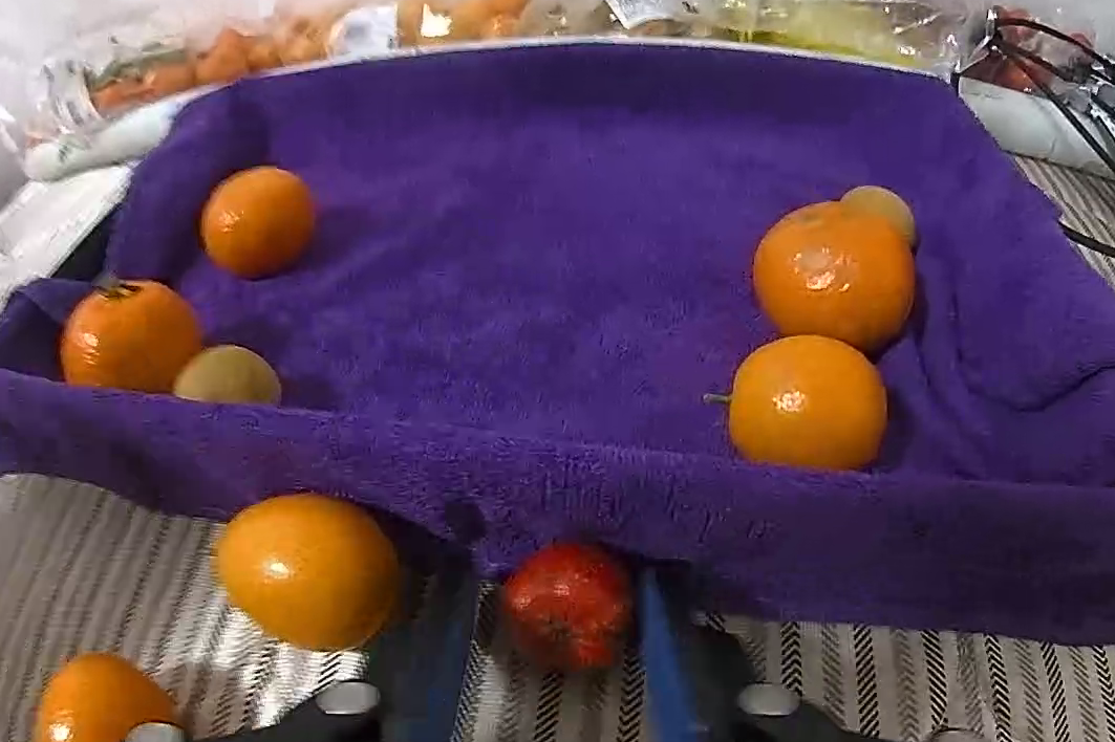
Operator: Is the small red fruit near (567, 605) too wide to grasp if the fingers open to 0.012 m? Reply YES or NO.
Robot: YES
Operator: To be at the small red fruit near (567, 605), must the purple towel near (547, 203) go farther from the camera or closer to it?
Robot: Closer
